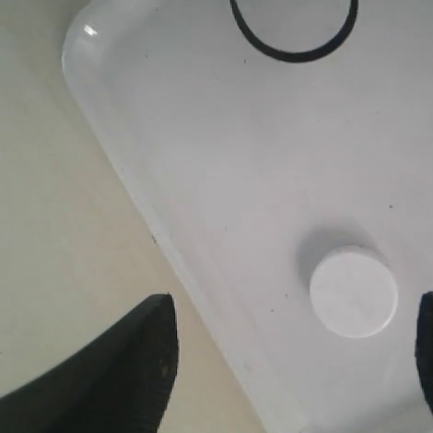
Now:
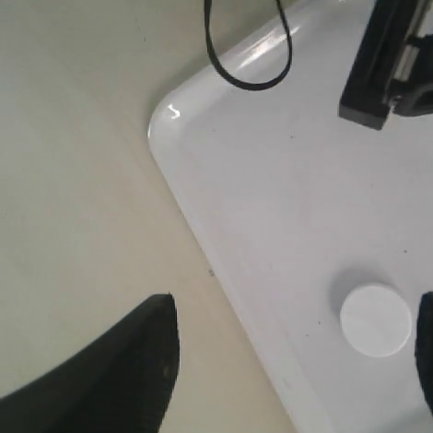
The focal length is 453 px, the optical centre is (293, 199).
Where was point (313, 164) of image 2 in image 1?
[272, 96]
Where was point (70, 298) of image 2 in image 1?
out of view
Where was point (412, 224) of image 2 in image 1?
[399, 171]
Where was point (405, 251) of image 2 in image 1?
[391, 207]
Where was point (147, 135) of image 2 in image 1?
[62, 64]
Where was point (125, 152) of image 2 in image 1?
[36, 87]
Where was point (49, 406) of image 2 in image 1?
on the gripper
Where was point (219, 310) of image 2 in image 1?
[164, 282]
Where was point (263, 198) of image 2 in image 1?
[210, 143]
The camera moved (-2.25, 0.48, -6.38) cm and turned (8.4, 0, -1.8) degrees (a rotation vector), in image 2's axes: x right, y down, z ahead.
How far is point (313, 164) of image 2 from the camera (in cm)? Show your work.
Same point in image 1: (272, 96)
Lens distortion: small
With the camera's turn undone = (272, 96) rotated by (-8.4, 0, 1.8) degrees = (275, 163)
Shift in x = 275 - 313 = -38 px
Pixels from centre = 275 - 293 = -18 px
Depth = (focal length · move right - pixels from centre · move ahead) / shift = (453 · (-2.25) - (-18) · (-6.38)) / (-38) = (-1019.25 - 114.84) / (-38) = -1134.09 / (-38) = 29.8 cm
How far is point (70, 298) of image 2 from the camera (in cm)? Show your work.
Same point in image 1: out of view, so can't triangulate
Estimated depth ≈ 32.7 cm
